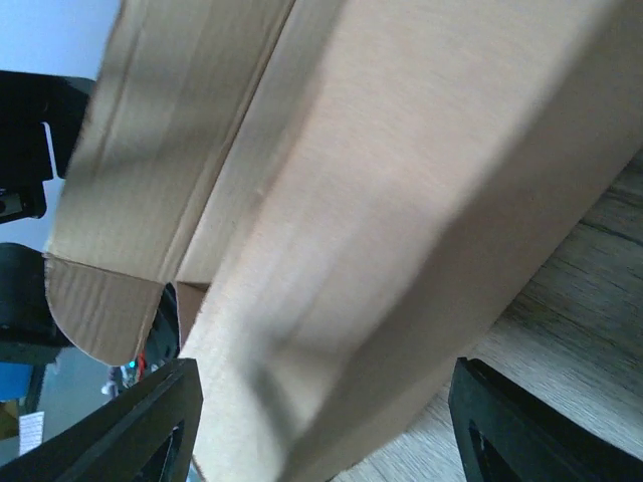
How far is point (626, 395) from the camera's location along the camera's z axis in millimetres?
120

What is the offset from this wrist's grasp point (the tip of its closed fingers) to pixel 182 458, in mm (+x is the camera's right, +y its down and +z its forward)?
(-31, 12, -13)

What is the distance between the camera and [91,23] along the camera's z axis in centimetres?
52.2

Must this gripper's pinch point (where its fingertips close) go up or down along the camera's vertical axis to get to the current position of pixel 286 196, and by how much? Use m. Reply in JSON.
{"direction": "up", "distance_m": 0.045}

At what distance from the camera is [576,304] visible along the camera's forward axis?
5.20 inches

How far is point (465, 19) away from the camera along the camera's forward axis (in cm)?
6.8

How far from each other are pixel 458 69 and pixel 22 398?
1041 mm

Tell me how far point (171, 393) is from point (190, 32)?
4.18 inches

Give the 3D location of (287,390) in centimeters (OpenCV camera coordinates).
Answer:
(-0.8, 3.6, 9.5)

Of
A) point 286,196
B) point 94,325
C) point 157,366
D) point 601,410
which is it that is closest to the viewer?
point 286,196

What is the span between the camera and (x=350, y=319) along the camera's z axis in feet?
0.272

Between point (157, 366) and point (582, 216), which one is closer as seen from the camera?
point (582, 216)

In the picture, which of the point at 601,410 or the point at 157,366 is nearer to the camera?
the point at 601,410

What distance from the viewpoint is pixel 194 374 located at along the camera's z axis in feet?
0.277

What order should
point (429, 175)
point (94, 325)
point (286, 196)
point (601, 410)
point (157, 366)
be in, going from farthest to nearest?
1. point (157, 366)
2. point (94, 325)
3. point (601, 410)
4. point (286, 196)
5. point (429, 175)

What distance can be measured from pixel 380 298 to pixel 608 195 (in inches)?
3.97

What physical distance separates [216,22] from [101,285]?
3.99 inches

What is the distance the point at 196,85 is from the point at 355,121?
0.237 ft

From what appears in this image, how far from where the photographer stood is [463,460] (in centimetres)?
8.0

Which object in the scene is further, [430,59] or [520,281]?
[520,281]

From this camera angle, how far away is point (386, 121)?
3.07 inches

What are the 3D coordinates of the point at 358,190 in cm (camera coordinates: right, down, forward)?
(0.8, -1.1, 8.2)

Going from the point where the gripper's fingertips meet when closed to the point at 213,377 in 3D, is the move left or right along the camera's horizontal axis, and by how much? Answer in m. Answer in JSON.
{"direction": "left", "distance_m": 0.033}

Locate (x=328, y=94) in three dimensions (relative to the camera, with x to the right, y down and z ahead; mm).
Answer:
(2, -33, 88)

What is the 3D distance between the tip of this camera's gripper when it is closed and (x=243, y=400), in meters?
0.025

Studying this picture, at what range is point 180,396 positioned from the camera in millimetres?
73
